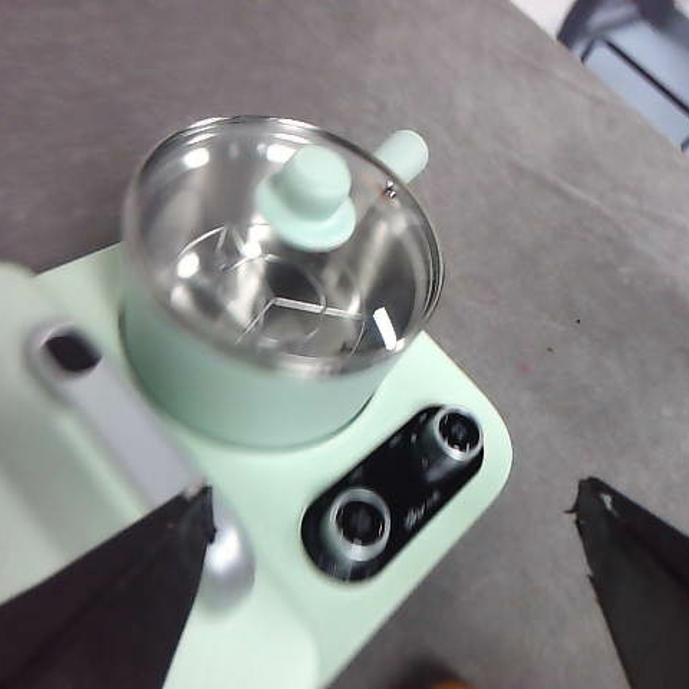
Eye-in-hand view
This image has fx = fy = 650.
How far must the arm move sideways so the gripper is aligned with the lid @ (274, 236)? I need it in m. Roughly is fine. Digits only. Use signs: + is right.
-0.06
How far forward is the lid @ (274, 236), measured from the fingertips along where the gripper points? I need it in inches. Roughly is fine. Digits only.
8
